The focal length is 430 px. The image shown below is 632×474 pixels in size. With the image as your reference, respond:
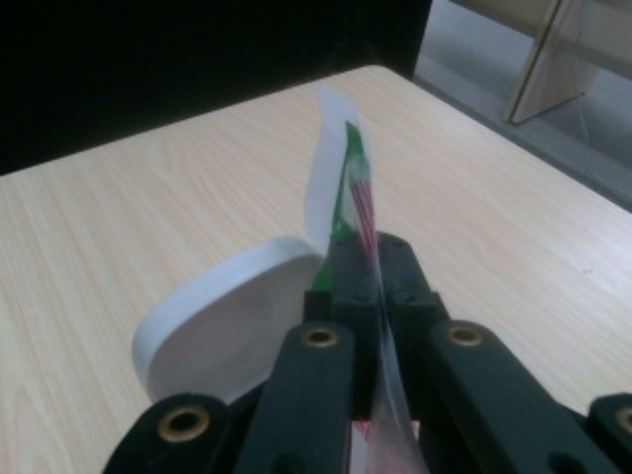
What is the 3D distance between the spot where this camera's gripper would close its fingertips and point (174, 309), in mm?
54

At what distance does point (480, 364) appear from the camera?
2.46 inches

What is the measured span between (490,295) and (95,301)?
31.1 cm

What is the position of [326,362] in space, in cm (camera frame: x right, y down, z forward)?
(0.2, 1.9, 6.5)

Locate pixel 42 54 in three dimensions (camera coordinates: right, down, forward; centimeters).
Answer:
(-37.5, -25.1, 59.4)

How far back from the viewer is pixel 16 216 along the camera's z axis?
38.3 cm

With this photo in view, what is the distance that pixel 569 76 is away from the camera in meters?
1.725

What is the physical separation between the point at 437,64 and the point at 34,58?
73.08 inches

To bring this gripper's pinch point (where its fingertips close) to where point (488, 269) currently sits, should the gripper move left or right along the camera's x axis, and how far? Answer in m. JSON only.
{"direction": "right", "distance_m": 0.138}

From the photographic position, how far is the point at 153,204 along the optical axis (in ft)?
1.315

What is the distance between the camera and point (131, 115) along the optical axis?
29.10 inches

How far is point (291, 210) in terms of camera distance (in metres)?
0.405

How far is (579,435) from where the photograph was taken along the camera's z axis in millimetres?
50

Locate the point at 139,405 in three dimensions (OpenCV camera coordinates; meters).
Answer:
(-0.113, 0.109, 0.277)

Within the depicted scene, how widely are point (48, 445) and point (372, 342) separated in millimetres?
269

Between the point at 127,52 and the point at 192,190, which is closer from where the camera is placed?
the point at 192,190

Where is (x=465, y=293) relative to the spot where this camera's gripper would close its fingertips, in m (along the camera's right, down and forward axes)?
(0.111, 0.040, 0.237)

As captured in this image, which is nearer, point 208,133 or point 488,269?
point 488,269

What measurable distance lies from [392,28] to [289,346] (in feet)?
4.482

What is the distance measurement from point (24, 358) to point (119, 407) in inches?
3.16

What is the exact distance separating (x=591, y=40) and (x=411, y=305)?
1.738 meters

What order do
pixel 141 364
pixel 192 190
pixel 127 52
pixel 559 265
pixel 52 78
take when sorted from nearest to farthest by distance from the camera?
pixel 141 364
pixel 559 265
pixel 192 190
pixel 52 78
pixel 127 52

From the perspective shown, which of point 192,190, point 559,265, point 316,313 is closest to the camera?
point 316,313

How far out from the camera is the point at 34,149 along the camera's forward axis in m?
0.662

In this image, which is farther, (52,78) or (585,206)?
(52,78)

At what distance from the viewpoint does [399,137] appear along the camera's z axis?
0.495m

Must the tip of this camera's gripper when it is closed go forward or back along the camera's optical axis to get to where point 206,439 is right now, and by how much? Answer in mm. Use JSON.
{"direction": "back", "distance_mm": 58}
